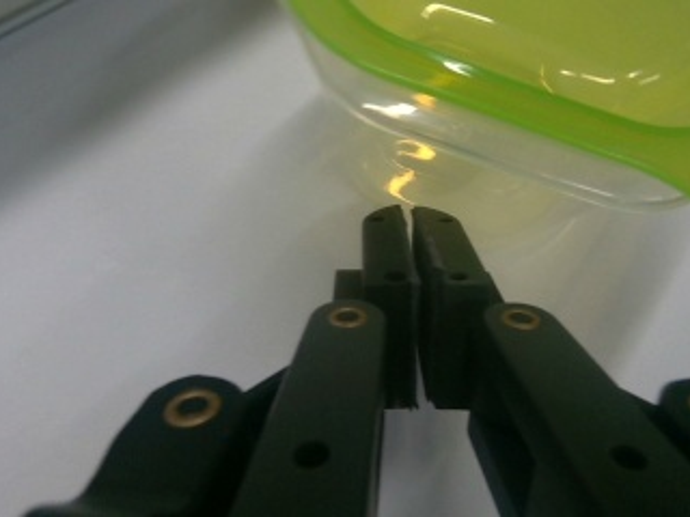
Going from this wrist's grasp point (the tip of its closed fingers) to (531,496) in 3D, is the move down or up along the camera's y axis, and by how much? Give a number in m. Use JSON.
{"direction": "down", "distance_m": 0.024}

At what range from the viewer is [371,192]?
0.12 metres

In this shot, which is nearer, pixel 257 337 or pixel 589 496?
pixel 589 496

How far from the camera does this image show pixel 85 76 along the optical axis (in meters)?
0.13

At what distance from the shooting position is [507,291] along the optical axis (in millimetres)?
115

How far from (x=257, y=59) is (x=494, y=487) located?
0.13m

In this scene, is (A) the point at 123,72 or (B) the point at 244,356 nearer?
(B) the point at 244,356

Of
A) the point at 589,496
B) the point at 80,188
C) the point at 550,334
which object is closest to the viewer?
the point at 589,496

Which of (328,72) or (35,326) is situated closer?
(35,326)

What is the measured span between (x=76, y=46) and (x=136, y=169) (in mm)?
46

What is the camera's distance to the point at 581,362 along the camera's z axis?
6.2cm

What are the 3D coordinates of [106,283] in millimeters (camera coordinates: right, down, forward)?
(-54, 6, 110)

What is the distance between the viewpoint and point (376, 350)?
0.07 meters

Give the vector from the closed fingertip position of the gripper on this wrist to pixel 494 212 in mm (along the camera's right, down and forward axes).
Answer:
(23, -19, 13)

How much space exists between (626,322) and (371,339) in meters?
0.08

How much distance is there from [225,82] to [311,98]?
25mm

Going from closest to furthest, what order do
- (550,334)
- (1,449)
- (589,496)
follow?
(589,496)
(550,334)
(1,449)

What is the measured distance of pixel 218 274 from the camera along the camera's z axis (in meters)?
0.11

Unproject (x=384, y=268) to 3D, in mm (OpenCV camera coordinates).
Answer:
(7, 2, 85)

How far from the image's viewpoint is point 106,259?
0.11m

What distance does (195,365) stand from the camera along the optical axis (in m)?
0.10

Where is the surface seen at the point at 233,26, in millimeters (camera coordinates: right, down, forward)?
(-34, -71, 144)

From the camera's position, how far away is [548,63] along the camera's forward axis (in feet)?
0.53

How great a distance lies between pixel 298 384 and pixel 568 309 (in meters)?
0.08

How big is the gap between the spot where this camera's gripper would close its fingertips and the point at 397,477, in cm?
4.2

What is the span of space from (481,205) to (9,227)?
11.6cm

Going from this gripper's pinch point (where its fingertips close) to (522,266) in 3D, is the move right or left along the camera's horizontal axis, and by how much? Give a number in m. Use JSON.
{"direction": "right", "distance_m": 0.029}
